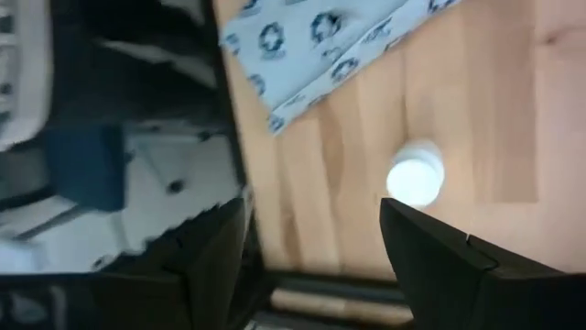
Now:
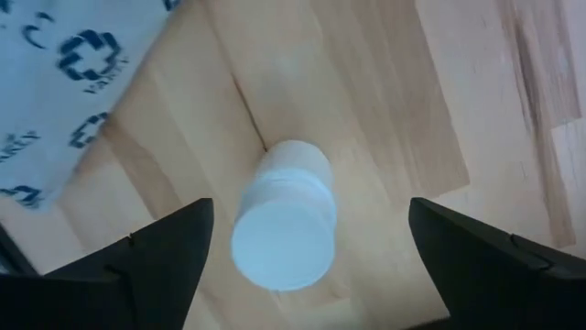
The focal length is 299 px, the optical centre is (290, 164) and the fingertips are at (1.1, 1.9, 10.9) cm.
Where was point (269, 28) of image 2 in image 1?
[435, 73]
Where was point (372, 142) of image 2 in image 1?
[475, 154]
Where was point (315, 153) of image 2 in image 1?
[437, 150]
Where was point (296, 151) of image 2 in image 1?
[427, 144]
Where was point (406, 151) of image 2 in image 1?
[497, 166]
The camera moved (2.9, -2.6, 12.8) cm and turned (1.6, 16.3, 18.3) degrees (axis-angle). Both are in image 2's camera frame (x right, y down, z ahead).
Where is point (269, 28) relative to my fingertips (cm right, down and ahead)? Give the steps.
Same point in image 1: (435, 73)
Lens distortion: small
Corrected for the turn = (435, 73) rotated by (-1.6, -16.3, -18.3) degrees = (310, 64)
Shift in x = 310 - 269 = 41 px
Pixels from centre = 310 - 290 = 20 px
Depth = (focal length * move right - pixels from centre * move ahead) / shift = (299 * 2.9 - 20 * 12.8) / 41 = (867.1 - 256) / 41 = 611.1 / 41 = 14.9 cm
Right of the camera = (x - centre x) * depth / focal length = (269 - 290) * 14.9 / 299 = -1.0 cm
Down from the camera = (y - centre y) * depth / focal length = (28 - 164) * 14.9 / 299 = -6.8 cm
Offset = (right, down, depth) - fingertips = (-1.0, -6.8, 14.9) - (1.1, 1.9, 10.9) = (-2.1, -8.7, 4.0) cm
Between the fingers? no
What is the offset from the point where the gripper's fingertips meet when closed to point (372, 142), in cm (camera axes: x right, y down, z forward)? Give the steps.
Same point in image 1: (475, 154)
Lens distortion: small
Corrected for the turn = (475, 154) rotated by (-1.6, -16.3, -18.3) degrees = (364, 125)
Shift in y = 125 - 142 = -17 px
Pixels from centre = 125 - 164 = -39 px
Depth = (focal length * move down - pixels from centre * move ahead) / shift = (299 * (-2.6) - (-39) * 12.8) / (-17) = (-777.4 - (-499.2)) / (-17) = -278.2 / (-17) = 16.4 cm
Right of the camera = (x - centre x) * depth / focal length = (372 - 290) * 16.4 / 299 = 4.5 cm
Down from the camera = (y - centre y) * depth / focal length = (142 - 164) * 16.4 / 299 = -1.2 cm
Offset = (right, down, depth) - fingertips = (4.5, -1.2, 16.4) - (1.1, 1.9, 10.9) = (3.4, -3.1, 5.5) cm
Between the fingers? no
